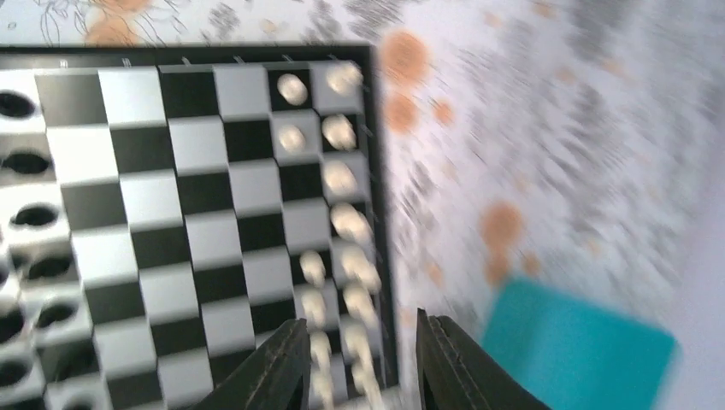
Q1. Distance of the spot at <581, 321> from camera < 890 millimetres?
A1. yes

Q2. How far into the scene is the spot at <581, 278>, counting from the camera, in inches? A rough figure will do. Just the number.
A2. 15

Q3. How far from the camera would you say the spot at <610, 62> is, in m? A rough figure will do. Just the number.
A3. 0.35

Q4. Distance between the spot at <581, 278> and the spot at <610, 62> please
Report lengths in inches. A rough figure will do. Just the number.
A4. 9

